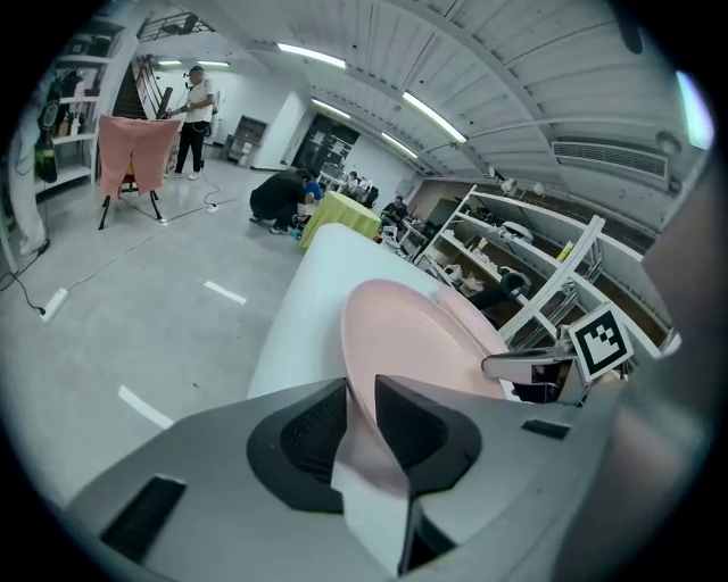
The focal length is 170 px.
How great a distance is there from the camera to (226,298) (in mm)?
954

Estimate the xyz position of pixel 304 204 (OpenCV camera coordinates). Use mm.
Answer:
(-697, -997, 1817)

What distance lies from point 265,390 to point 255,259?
1.58 meters

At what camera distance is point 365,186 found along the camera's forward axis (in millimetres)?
4769

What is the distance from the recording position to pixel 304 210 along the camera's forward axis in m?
1.88

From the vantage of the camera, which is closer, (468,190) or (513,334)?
(513,334)

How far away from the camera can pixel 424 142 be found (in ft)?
12.12

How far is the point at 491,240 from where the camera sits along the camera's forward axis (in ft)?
7.34

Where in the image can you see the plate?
(410, 335)

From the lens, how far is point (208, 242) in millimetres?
1162

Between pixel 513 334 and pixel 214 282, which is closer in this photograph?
pixel 214 282

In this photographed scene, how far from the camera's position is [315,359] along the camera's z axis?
5.32 inches

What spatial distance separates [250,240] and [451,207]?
11.681ft

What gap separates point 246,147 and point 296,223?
3.53 m

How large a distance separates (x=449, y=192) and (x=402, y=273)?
501.4 centimetres

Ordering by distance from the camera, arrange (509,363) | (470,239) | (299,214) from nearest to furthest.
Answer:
(509,363)
(299,214)
(470,239)

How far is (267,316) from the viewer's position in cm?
105.8

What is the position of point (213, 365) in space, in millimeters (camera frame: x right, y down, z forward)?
(-749, 377, 648)
